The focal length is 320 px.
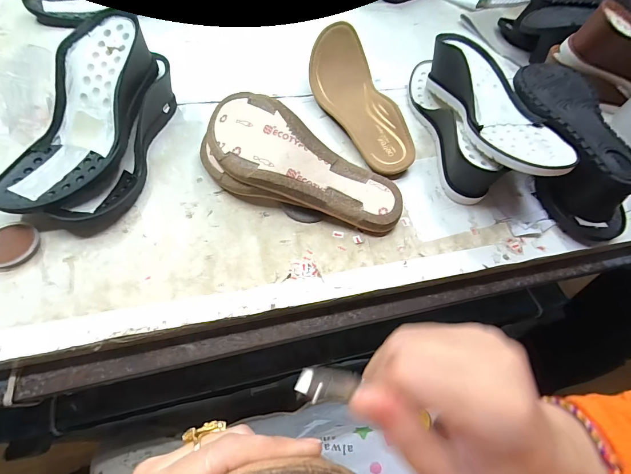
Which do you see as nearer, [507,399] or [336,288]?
[507,399]

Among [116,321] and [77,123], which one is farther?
[77,123]

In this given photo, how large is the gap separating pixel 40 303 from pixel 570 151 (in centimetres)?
50.1

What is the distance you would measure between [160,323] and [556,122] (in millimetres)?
446

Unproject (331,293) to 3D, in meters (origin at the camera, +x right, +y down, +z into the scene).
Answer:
(0.015, 0.053, 0.301)

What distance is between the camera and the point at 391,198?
1.067 feet

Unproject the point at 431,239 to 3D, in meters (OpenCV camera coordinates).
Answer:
(0.122, 0.002, 0.337)

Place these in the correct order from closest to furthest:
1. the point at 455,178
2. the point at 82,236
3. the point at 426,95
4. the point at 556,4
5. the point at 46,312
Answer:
1. the point at 46,312
2. the point at 82,236
3. the point at 455,178
4. the point at 426,95
5. the point at 556,4

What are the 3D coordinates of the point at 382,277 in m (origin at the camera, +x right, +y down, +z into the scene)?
(0.065, 0.039, 0.312)

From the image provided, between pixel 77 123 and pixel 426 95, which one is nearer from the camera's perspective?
pixel 77 123

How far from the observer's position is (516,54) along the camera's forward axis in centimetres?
53.9

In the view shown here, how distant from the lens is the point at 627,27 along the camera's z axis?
15.88 inches

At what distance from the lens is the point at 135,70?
32.8 cm

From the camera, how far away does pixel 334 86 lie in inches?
17.09

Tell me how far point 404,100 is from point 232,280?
1.155 ft

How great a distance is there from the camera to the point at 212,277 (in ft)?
0.974

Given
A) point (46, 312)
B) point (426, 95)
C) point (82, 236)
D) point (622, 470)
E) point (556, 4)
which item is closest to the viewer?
point (622, 470)

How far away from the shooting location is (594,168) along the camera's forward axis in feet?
1.055

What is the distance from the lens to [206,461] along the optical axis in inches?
5.14

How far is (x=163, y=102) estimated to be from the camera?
1.257ft

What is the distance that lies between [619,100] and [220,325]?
575 millimetres

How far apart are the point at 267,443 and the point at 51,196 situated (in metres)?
0.295

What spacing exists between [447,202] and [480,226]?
44mm
